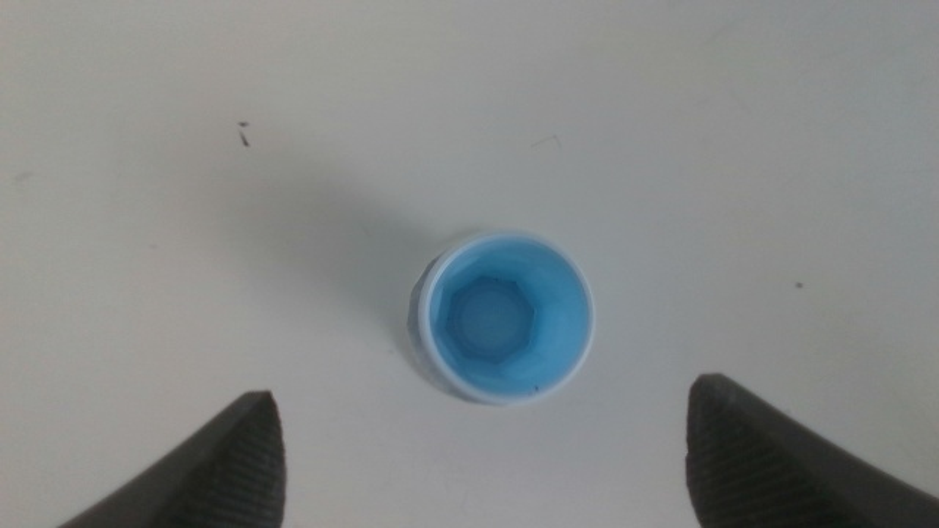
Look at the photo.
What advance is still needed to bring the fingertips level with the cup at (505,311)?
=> about 211 millimetres
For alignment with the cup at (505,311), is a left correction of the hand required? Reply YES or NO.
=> NO
